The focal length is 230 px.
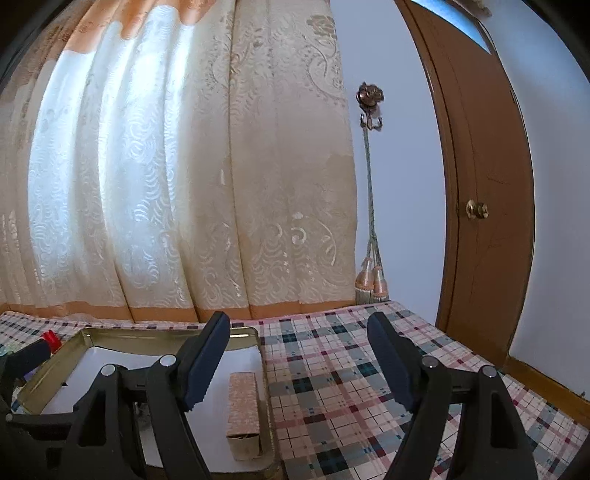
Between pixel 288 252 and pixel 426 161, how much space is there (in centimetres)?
43.8

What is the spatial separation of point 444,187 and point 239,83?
1.845ft

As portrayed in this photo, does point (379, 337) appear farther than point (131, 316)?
No

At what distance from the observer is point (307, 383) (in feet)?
0.766

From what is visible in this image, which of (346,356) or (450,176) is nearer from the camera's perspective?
(346,356)

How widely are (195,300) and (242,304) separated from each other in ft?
0.287

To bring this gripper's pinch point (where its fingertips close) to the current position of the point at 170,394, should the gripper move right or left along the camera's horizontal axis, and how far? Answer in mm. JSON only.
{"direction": "left", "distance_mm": 42}

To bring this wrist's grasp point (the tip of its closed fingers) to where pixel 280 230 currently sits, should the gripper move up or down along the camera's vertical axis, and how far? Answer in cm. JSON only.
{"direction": "up", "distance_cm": 7.4}

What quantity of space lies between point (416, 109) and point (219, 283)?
637 millimetres

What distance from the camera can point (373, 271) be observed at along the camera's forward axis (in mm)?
473

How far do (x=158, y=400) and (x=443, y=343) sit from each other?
35.4 cm

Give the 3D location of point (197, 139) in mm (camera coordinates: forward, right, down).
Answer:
(310, -163, -187)

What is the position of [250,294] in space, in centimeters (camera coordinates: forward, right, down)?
(38.9, -8.4, 6.9)

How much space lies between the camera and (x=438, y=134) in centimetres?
48.4

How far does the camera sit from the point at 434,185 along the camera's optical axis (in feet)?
1.650

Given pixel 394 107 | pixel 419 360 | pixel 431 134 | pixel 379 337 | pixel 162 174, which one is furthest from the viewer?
pixel 431 134

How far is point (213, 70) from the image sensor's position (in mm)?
272

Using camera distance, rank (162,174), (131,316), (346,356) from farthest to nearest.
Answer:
(131,316) > (162,174) > (346,356)

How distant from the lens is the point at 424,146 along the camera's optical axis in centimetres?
47.7

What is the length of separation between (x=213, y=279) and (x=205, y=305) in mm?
53

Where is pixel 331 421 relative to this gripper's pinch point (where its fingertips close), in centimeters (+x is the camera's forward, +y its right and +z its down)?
(4.5, 3.2, 12.4)

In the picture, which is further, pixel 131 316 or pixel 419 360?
pixel 131 316

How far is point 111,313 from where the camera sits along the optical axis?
33.3 centimetres

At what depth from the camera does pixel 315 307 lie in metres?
0.419

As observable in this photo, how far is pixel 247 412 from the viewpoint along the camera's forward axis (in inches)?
5.47

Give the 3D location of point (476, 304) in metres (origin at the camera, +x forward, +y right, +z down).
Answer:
(0.626, 0.658, 0.182)

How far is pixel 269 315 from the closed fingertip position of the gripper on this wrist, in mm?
286
